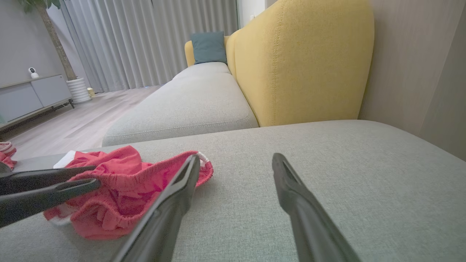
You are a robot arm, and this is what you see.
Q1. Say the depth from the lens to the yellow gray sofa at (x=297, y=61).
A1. approximately 47.0 centimeters

